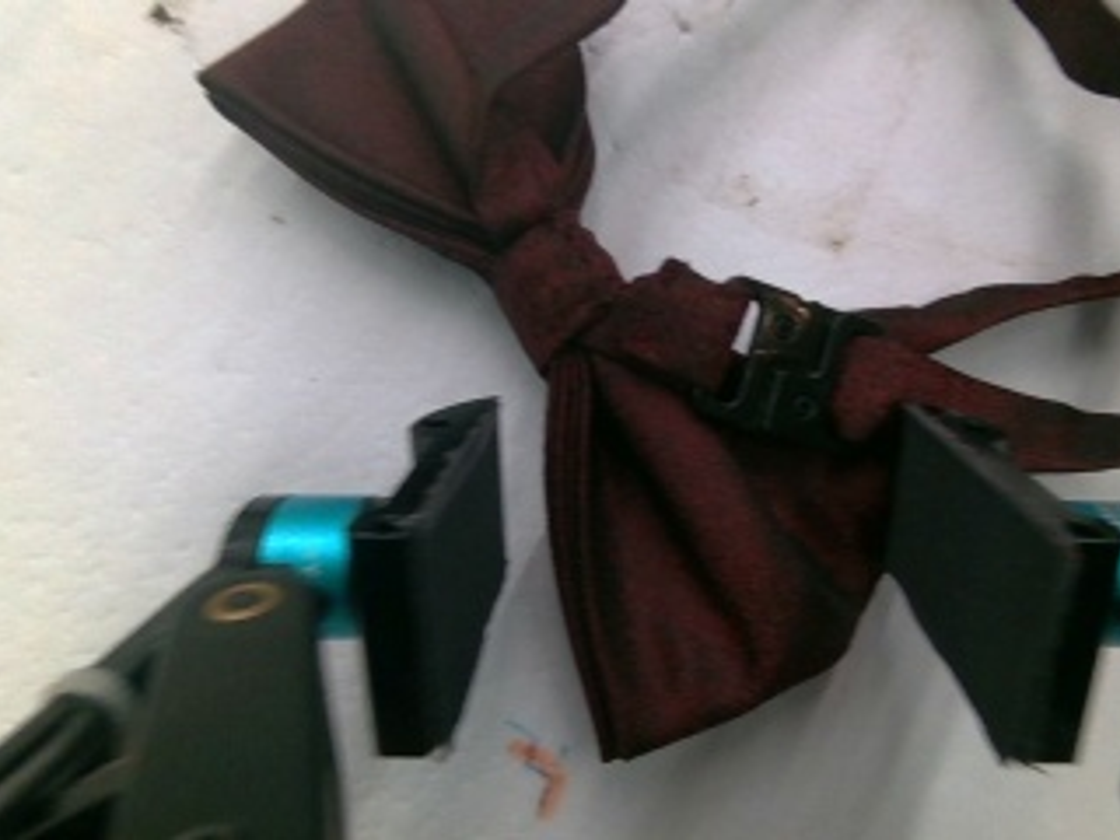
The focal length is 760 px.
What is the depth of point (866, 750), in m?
0.11
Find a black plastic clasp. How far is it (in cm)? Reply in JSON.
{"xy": [775, 407], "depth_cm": 10.0}
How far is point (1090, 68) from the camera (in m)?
0.12
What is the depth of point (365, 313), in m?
0.12
